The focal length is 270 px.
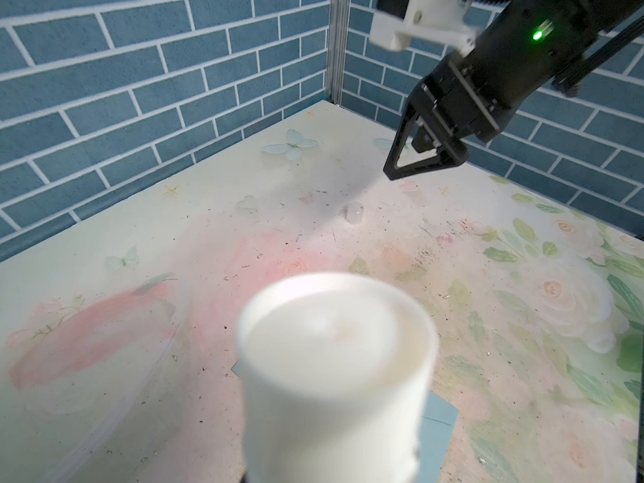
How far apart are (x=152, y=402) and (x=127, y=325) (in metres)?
0.10

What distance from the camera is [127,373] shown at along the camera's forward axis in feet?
0.93

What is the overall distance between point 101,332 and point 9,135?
0.26 meters

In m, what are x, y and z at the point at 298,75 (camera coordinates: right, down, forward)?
(-0.057, -0.362, 0.672)

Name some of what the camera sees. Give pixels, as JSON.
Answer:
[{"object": "blurred white cylinder", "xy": [336, 367]}]

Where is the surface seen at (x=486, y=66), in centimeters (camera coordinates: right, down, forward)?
(12.3, -12.1, 21.4)

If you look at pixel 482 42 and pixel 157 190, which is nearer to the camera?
pixel 482 42

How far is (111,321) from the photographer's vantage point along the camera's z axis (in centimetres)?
32.1

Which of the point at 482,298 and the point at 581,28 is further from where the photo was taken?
the point at 482,298

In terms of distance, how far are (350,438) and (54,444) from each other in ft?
1.10

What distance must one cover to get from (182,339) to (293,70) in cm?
58.9

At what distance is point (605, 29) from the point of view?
0.574 feet

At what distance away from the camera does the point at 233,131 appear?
1.972 ft

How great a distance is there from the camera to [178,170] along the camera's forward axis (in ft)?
1.78

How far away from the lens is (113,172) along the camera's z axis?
0.45 m

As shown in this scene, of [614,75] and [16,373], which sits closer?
[16,373]

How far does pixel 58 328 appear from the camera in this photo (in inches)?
12.26

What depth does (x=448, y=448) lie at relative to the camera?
0.26 metres
